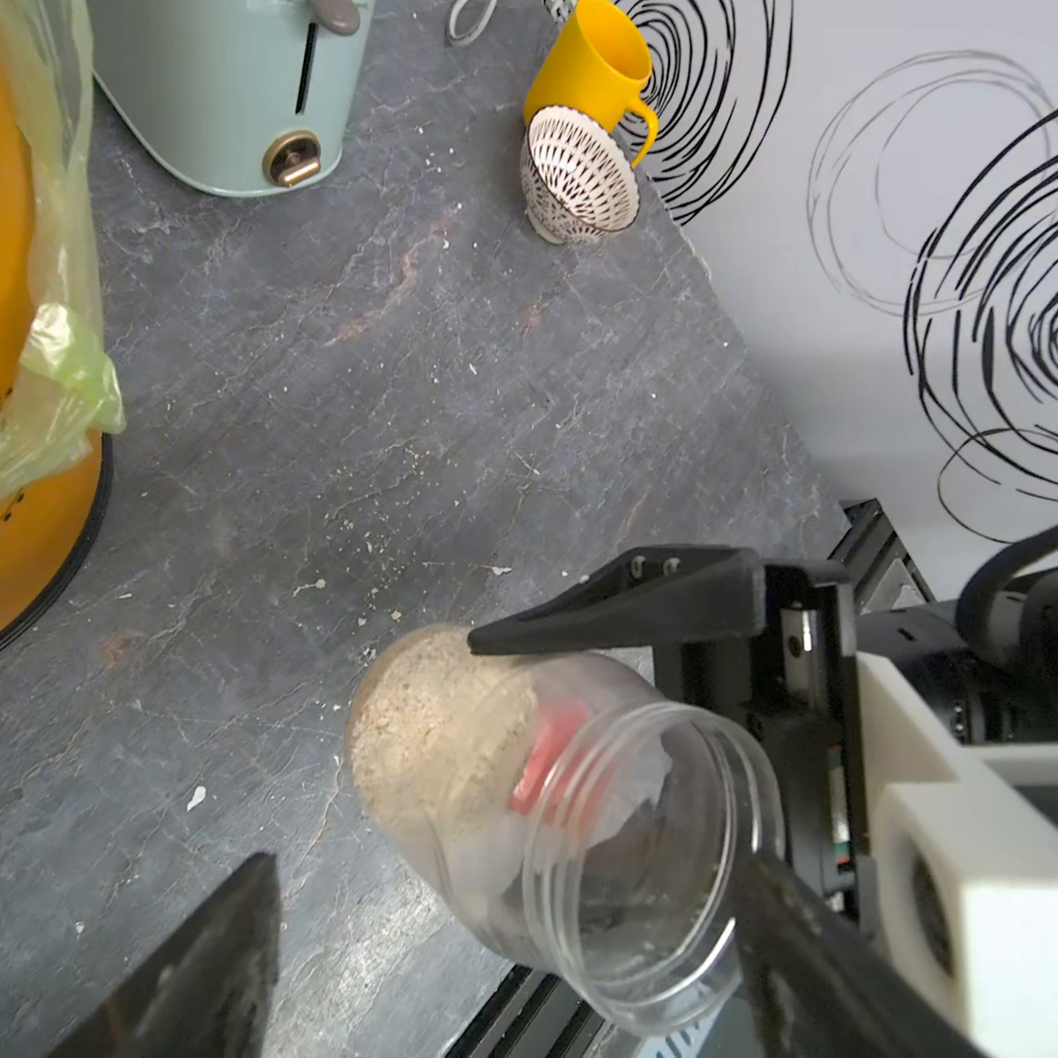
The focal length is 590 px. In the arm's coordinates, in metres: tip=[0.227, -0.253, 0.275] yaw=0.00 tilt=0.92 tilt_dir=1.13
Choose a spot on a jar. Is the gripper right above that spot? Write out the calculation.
Jar: at (574, 802)
Spot straight below the gripper: (258, 789)
Error right in the picture ~ 0.028 m
Error up in the picture ~ 0.008 m, after correcting for the viewing angle (in raw pixels, the point is below the landing spot)
Picture right, in the arm's axes = (cos(yaw), sin(yaw)) = (cos(0.00), sin(0.00)) = (1.000, 0.000)
Picture up, in the arm's axes = (-sin(yaw), cos(yaw)) = (0.000, 1.000)
Move = error right * picture right + error up * picture up = 0.028 * (1.000, 0.000) + 0.008 * (0.000, 1.000) = (0.028, 0.008) m
Goal = tip + move = (0.227, -0.253) + (0.028, 0.008) = (0.255, -0.245) m
Length of the move = sqrt(0.028**2 + 0.008**2) = 0.029 m
Lined up (within 0.02 m)? 0.029 >= 0.02, so no
